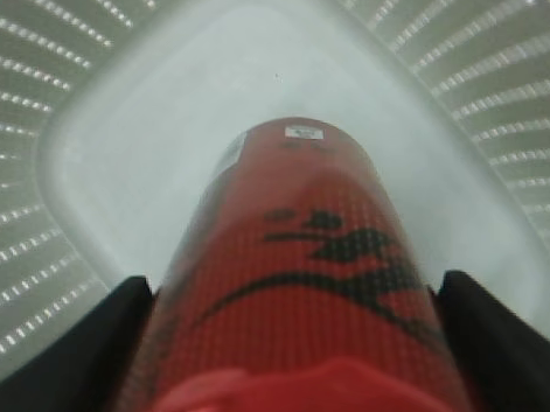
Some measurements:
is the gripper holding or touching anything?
yes, it seems to be holding a shiny red rounded item with dark markings on it.
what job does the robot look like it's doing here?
putting an item in or taking it out of a basket
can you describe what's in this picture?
a blurry close-up of a shiny red item with dark markings between dark gripper fingers, above a pale basket with slotted sides.
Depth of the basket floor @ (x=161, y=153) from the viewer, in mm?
210 millimetres from the camera.
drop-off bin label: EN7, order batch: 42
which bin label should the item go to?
it should go to the bin labelled EN7.
